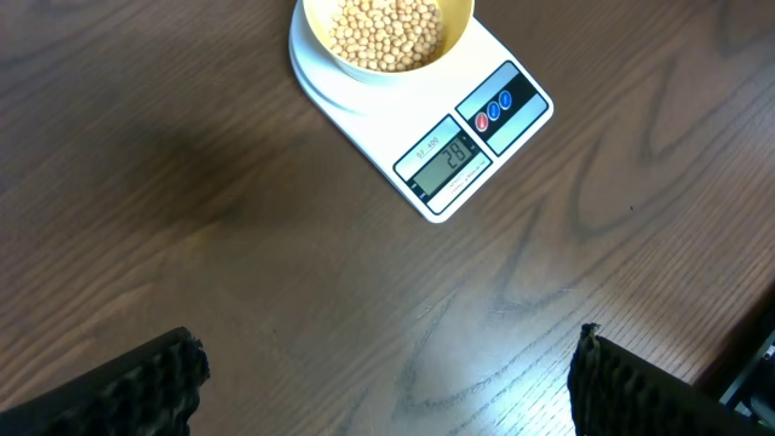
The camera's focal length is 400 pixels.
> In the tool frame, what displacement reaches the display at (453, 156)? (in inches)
2.1 inches to the right, 1.0 inches down and 9.7 inches forward
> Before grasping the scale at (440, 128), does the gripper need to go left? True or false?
False
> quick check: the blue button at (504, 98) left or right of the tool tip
Right
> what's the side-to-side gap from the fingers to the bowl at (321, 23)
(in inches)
2.0 inches to the left
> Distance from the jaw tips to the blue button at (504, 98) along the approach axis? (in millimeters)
277 millimeters
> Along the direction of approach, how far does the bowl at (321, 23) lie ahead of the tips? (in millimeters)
253 millimeters
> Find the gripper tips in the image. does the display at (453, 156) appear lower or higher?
Higher
